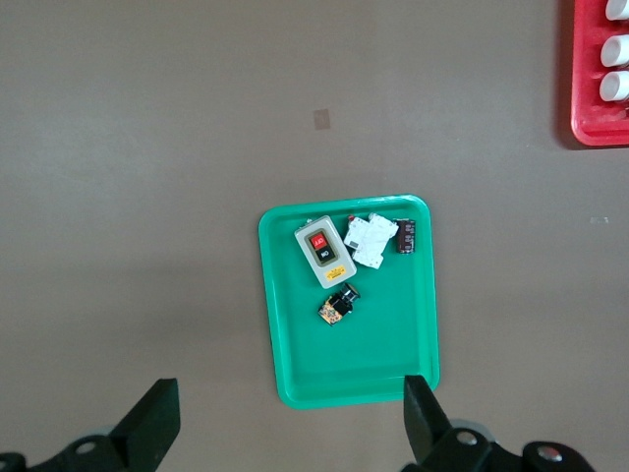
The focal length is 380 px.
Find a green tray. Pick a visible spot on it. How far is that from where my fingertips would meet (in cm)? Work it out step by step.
Where the fingertips would meet: pixel (293, 384), depth ≈ 16.4 cm
Green tray: pixel (355, 361), depth ≈ 63.6 cm
Forward = object depth - fingertip depth = 63.6 - 16.4 = 47.2 cm
Right of the fingertips ≈ 7.3 cm
Down from the fingertips ≈ 14.0 cm
Total distance = √(forward² + right² + down²) = √(47.2² + 7.3² + 14.0²) = 49.8 cm
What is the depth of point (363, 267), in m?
0.614
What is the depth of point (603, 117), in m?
0.577
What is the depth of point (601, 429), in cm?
65.9
